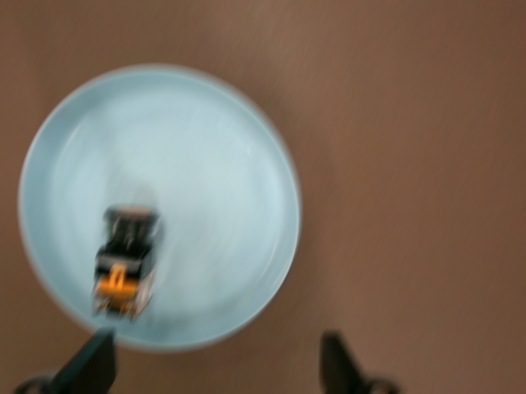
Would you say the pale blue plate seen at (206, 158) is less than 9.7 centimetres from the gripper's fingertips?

No.

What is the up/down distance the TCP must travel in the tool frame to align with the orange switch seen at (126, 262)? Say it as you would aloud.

Up: three centimetres.

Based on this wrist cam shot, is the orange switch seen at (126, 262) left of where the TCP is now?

Yes.

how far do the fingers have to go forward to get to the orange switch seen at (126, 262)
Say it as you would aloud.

Five centimetres.

